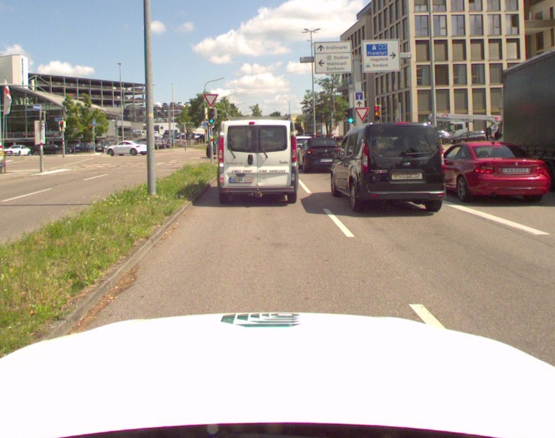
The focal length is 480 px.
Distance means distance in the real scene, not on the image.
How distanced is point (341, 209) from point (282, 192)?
134 centimetres

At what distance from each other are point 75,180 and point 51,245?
14.1m

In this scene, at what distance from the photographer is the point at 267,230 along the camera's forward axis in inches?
319

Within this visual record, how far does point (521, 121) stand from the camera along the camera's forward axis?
14.9m

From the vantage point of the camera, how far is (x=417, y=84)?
66906 millimetres

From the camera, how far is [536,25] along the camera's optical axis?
7718 cm

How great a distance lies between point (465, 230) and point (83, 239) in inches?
229

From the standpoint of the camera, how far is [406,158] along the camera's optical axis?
366 inches

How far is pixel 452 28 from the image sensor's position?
66.1m

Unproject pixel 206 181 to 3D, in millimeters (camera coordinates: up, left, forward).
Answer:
(1147, 2164, 14390)

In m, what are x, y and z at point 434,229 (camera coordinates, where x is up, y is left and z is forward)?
(-0.13, -2.54, 8.14)

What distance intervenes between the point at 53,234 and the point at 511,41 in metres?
75.6

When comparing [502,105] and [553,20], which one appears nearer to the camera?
[502,105]

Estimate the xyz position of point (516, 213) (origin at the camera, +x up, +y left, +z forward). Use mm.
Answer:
(156, -4623, 9724)

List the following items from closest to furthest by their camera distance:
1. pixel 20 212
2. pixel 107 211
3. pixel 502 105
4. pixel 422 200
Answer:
1. pixel 107 211
2. pixel 422 200
3. pixel 20 212
4. pixel 502 105

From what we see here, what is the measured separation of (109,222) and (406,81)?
68484mm

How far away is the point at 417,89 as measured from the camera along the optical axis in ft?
220

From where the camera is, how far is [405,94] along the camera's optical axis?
6998 cm

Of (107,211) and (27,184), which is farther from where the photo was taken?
(27,184)

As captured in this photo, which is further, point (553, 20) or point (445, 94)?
point (553, 20)

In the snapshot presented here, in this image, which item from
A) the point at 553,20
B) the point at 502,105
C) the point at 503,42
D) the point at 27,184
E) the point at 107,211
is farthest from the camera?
the point at 553,20

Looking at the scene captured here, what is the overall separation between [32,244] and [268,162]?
5.47 meters

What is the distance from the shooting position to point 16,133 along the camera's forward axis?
6807 centimetres
